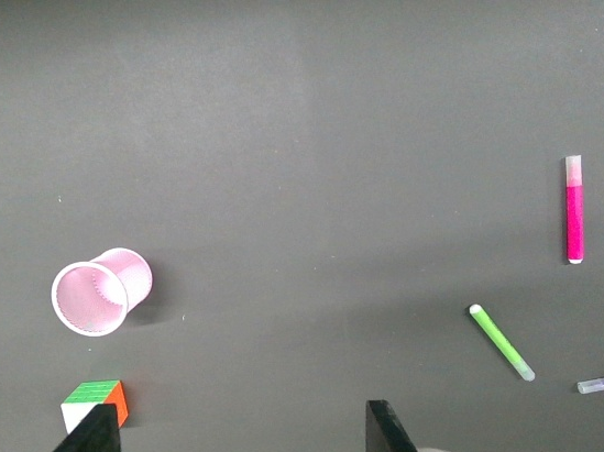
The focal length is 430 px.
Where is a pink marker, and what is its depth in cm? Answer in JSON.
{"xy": [573, 173], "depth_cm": 50.3}
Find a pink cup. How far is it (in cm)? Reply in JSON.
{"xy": [95, 294], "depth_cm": 56.0}
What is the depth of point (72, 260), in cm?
58.0
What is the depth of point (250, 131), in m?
0.523
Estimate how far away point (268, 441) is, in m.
0.626
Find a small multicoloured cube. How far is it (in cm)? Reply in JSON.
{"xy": [92, 393], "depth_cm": 59.3}
